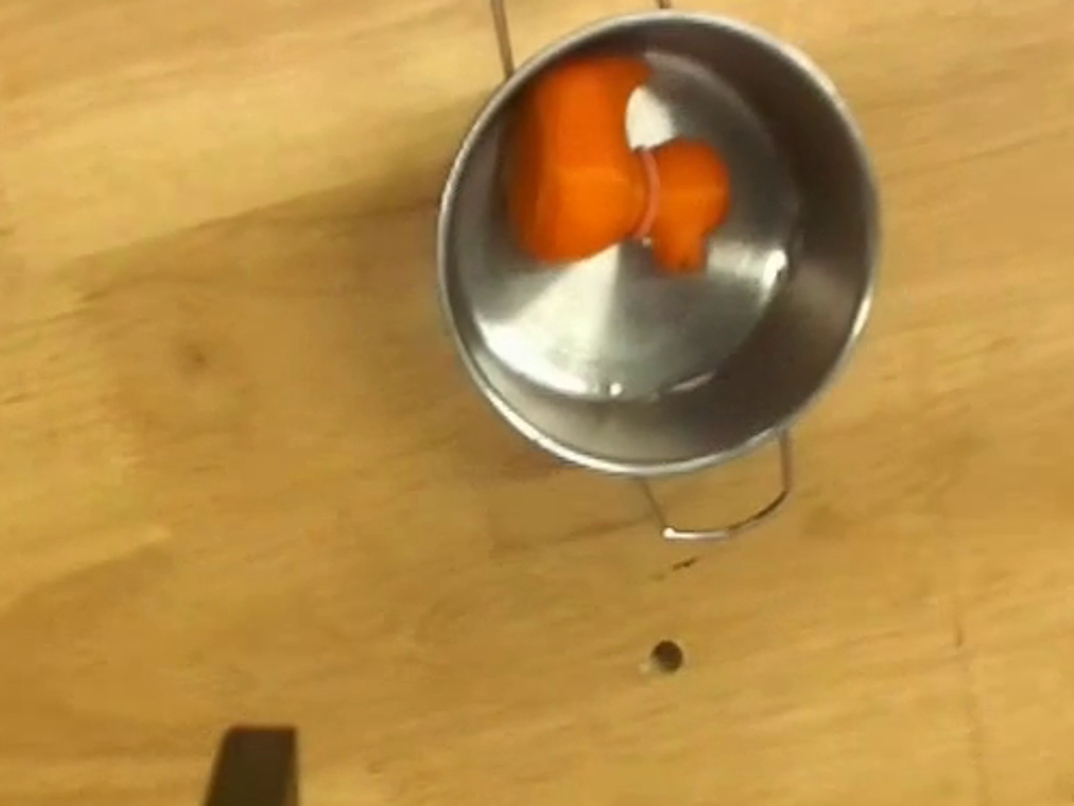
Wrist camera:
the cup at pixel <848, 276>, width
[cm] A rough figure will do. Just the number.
10
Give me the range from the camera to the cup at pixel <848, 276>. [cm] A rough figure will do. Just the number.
37
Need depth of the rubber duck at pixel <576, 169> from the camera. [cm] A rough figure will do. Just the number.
35
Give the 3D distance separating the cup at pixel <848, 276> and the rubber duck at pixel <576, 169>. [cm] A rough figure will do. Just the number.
7
